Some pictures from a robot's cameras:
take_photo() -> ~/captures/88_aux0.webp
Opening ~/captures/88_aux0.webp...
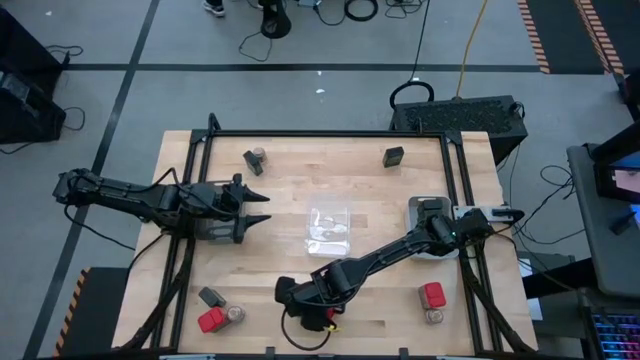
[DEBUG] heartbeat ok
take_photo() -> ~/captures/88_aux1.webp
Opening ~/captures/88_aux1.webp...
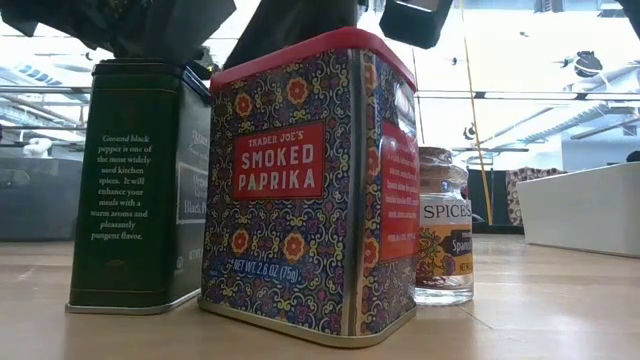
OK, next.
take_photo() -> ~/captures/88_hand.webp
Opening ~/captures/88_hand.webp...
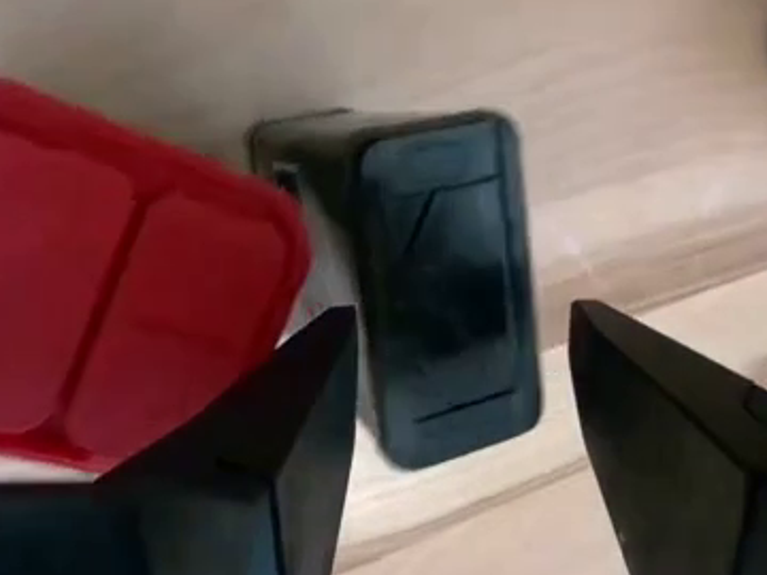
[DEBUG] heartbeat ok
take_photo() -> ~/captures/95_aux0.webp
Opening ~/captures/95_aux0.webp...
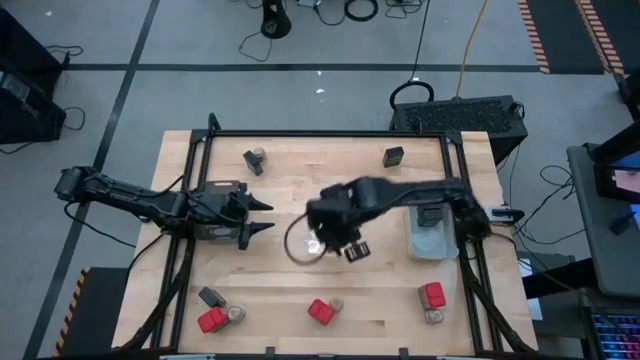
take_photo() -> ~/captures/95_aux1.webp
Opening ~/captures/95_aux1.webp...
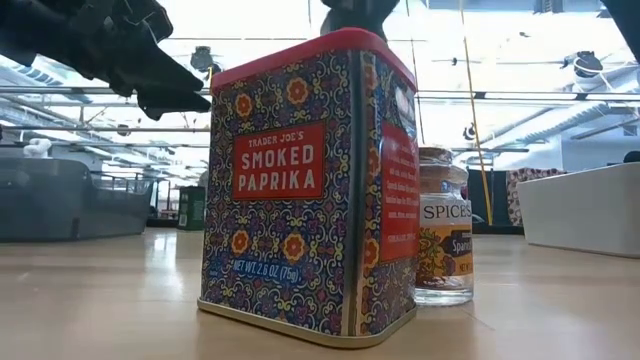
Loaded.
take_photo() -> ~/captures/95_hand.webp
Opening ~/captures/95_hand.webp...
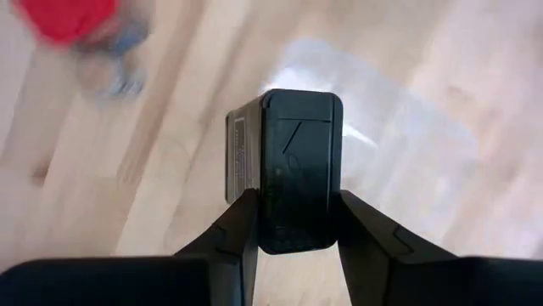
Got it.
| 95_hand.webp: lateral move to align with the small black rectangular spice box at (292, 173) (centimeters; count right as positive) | -0.4 |
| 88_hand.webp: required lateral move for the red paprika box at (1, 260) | left |
